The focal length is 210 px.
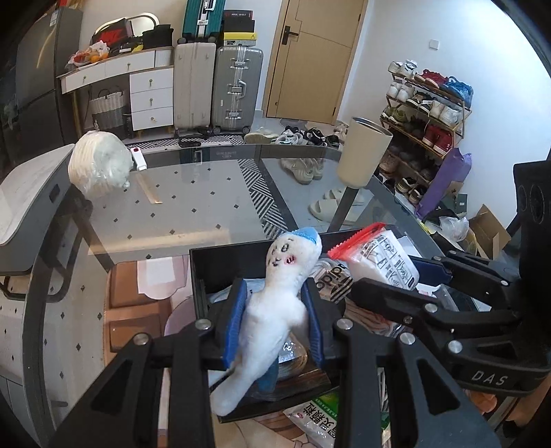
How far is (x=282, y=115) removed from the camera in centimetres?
204.8

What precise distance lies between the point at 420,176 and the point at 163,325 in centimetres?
158.3

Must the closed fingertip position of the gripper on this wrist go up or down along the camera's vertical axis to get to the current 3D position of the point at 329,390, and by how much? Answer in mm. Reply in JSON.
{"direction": "down", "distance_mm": 59}

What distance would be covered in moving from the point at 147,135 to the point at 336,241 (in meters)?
1.745

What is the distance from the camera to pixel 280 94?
1849 mm

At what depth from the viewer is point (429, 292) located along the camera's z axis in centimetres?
23.4

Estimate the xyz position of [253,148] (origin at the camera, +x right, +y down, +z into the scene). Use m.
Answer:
(-0.044, -0.180, 0.446)

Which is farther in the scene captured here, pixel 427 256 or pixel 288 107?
pixel 288 107

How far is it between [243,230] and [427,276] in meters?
0.213

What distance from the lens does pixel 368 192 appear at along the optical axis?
39.5cm

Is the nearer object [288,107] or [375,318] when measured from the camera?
[375,318]

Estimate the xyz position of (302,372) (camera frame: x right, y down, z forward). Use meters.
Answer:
(0.021, 0.104, 0.128)

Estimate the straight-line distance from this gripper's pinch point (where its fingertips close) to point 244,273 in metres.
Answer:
0.054

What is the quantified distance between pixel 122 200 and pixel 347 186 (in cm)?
40.0

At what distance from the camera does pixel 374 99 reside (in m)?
1.655

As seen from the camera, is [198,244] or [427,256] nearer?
[198,244]

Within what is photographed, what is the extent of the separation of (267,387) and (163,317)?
12.7 cm

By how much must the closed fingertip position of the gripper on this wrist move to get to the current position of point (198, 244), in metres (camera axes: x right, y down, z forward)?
(-0.089, -0.017, 0.108)

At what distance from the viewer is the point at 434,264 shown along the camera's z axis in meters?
0.118

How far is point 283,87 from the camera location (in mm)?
1792

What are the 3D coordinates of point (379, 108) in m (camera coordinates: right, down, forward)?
(1.028, -1.179, 1.632)

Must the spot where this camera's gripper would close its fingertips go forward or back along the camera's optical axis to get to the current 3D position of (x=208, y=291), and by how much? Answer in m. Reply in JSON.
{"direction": "forward", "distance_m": 0.050}

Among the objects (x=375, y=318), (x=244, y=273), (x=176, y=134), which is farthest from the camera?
(x=176, y=134)

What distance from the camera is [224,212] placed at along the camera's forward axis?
0.288m

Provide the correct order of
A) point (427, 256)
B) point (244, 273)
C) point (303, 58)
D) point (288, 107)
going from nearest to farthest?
point (244, 273)
point (427, 256)
point (303, 58)
point (288, 107)

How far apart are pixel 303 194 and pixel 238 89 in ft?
4.507

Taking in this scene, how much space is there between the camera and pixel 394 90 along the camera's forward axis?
1.131 metres
